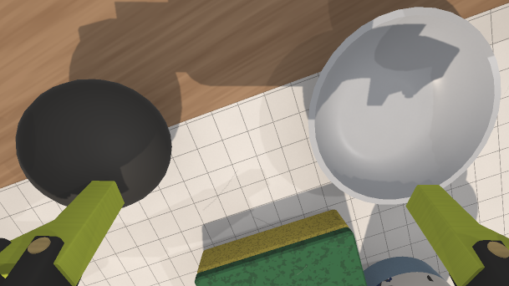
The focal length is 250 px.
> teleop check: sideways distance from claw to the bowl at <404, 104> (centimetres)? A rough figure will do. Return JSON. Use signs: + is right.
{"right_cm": 8}
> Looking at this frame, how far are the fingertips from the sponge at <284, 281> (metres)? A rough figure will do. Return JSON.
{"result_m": 0.07}
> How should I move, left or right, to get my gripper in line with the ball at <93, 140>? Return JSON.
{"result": "left"}
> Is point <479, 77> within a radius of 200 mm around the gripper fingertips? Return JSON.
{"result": true}
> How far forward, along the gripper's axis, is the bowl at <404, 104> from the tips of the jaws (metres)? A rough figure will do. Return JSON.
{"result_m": 0.06}
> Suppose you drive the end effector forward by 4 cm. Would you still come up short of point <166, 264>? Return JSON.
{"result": false}
